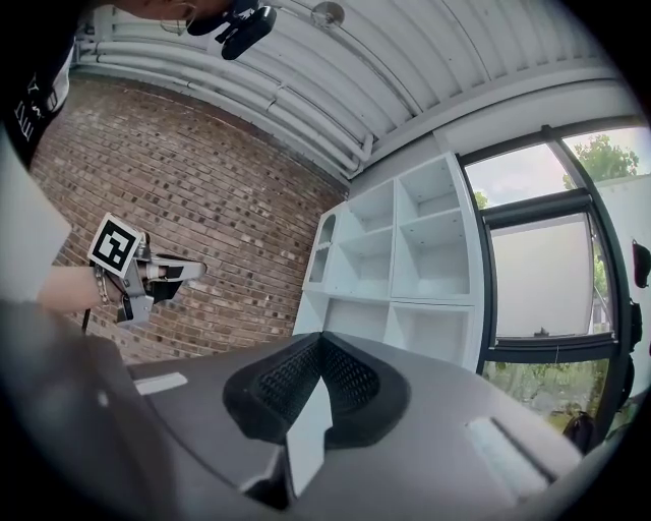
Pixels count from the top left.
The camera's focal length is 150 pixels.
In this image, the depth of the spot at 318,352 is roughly 99mm.
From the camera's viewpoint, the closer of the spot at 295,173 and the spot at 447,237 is the spot at 447,237.
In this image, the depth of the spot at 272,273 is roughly 1108mm.
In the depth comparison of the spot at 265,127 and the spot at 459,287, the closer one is the spot at 459,287.
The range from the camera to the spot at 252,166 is 1076mm.
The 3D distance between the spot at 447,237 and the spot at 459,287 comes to 227mm.
